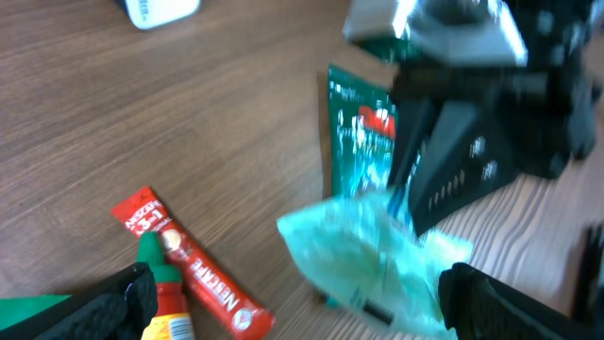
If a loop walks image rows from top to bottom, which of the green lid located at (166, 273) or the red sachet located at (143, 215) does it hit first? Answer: the red sachet
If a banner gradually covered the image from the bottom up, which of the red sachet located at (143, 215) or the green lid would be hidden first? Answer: the green lid
